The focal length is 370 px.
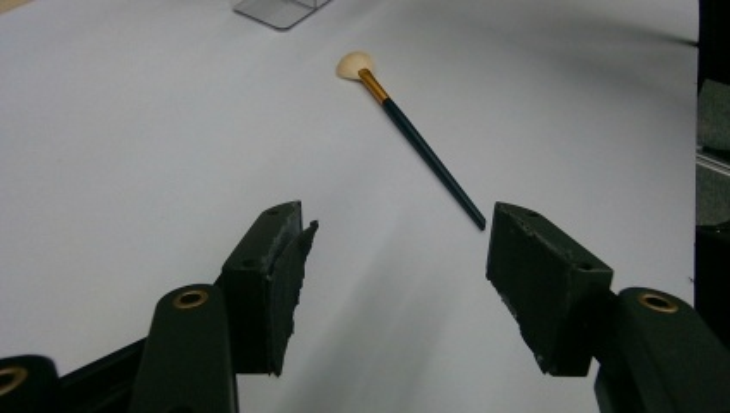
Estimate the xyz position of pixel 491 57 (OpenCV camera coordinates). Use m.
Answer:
(0.103, -0.119, 0.298)

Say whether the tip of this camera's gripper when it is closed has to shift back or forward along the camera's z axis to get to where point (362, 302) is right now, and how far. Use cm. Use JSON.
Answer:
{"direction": "forward", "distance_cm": 6.3}

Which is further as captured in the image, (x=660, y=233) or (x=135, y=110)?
(x=135, y=110)

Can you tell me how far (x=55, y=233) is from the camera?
186mm

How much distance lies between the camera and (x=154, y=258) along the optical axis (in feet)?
0.60

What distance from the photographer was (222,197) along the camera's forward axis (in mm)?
205

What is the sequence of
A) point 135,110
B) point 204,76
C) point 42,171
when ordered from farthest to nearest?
point 204,76, point 135,110, point 42,171

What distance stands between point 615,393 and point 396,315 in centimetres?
11.4

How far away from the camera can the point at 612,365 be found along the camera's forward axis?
2.59 inches

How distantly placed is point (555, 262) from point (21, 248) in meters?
0.23

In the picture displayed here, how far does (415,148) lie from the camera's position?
0.23 m

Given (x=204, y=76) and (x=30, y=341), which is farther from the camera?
(x=204, y=76)

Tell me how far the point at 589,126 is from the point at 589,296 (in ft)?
0.76

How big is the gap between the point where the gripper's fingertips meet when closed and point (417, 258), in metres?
0.08

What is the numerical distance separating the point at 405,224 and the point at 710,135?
1667 mm

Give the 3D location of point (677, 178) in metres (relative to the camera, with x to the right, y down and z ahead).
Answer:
(0.201, -0.018, 0.236)

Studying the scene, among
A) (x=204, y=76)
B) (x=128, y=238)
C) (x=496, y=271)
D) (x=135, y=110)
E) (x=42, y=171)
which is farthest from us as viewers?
(x=204, y=76)

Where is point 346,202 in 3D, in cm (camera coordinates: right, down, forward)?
(-0.9, -0.2, 20.8)

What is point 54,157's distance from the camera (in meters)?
0.21

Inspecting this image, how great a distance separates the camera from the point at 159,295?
172mm

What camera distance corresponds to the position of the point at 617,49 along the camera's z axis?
1.047 feet

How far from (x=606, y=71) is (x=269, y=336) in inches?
13.39

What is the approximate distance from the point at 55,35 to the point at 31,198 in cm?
16.0

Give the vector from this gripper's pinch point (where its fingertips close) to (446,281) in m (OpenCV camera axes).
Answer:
(0.031, 0.031, 0.072)

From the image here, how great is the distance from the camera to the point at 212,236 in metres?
0.19

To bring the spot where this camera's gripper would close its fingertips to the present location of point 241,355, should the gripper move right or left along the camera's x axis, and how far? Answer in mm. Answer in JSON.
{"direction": "left", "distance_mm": 34}

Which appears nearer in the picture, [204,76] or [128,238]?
[128,238]
